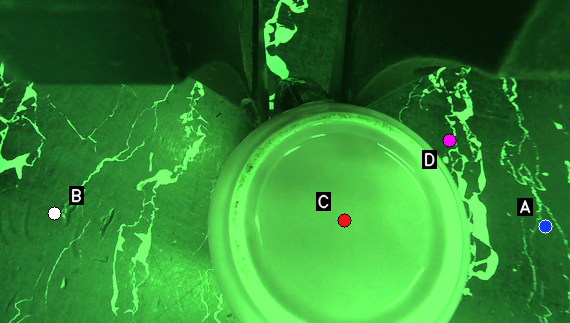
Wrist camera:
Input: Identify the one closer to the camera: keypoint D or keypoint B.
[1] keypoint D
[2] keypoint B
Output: 2
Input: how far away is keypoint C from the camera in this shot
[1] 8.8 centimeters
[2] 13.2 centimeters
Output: 1
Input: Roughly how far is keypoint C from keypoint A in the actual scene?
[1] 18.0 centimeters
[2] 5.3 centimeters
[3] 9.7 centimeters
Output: 1
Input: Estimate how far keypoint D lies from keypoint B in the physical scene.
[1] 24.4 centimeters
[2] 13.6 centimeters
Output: 1
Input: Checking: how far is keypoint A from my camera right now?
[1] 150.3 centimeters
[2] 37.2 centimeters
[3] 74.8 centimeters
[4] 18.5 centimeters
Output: 4
